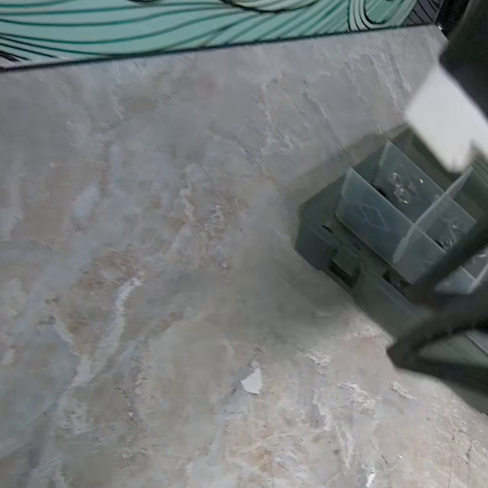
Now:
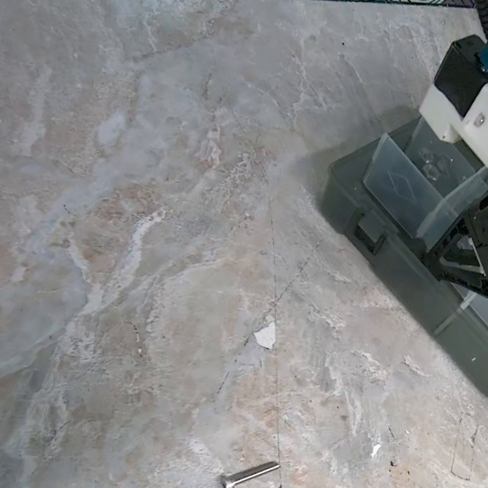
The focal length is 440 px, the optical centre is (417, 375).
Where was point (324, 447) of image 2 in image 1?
[319, 484]
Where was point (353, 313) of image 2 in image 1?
[337, 347]
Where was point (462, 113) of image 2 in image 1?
moved
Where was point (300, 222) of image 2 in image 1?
[277, 264]
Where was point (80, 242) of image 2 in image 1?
[65, 316]
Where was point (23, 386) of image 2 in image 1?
[22, 464]
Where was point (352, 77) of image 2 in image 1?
[316, 113]
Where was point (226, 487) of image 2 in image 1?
out of view
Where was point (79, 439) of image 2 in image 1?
out of view
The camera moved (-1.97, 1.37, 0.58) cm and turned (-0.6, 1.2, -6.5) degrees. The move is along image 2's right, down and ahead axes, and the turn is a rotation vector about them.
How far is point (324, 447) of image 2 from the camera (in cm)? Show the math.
In image 1: (319, 484)
Lens distortion: small, but non-square pixels can throw off triangulation
Depth ≈ 31.3 cm
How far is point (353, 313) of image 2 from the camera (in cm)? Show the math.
In image 1: (337, 347)
Lens distortion: small
Without the rotation = (337, 347) rotated by (0.6, -1.2, 6.5) degrees = (331, 333)
Disparity in x = 331 - 353 = -22 px
Pixels from centre = 331 - 417 = -86 px
Depth = (focal length * move right - pixels from centre * move ahead) / disparity = (440 * (-1.97) - (-86) * 0.58) / (-22) = (-866.8 - (-49.88)) / (-22) = -816.92 / (-22) = 37.1 cm
